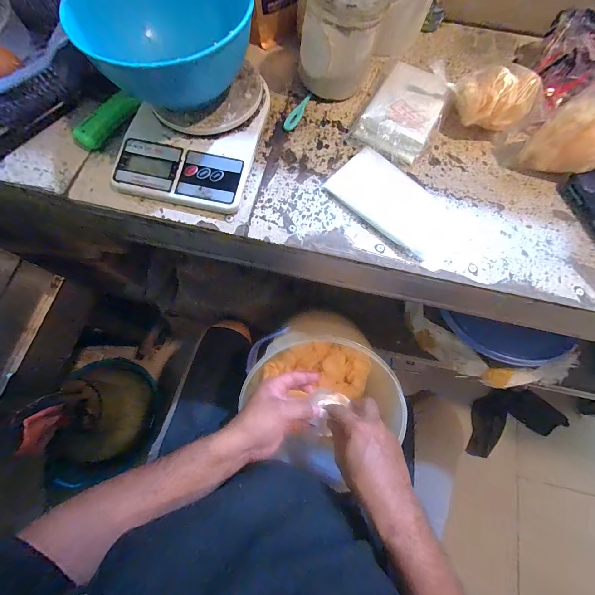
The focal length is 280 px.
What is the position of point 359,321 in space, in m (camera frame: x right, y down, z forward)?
(0.152, 0.058, 0.693)

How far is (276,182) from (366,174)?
0.110 m

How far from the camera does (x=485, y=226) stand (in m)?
0.329

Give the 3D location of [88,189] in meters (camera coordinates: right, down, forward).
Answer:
(-0.242, -0.126, 0.328)

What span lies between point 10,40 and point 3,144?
13.6 cm

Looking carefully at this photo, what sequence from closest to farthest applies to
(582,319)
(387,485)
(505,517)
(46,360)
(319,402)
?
(387,485), (319,402), (46,360), (582,319), (505,517)

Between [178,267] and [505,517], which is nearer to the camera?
[178,267]

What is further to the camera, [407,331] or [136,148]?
[407,331]

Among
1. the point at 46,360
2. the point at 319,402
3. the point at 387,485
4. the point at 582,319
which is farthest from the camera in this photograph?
the point at 582,319

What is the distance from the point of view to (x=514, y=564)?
0.892m

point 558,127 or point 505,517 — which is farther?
point 505,517

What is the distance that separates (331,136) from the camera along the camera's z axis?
1.197ft

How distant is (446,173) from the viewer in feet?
1.155

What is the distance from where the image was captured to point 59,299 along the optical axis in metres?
0.545

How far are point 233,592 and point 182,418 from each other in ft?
1.110

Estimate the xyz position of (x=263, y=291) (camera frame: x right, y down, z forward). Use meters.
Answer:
(-0.076, -0.013, 0.634)

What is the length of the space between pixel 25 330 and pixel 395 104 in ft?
2.223

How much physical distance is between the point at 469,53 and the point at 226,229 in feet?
1.460

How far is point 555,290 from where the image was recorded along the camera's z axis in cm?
30.6

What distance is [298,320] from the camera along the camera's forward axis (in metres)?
0.611

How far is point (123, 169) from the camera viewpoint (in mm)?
324

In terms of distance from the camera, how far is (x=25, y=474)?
0.525m

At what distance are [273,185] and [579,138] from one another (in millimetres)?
339
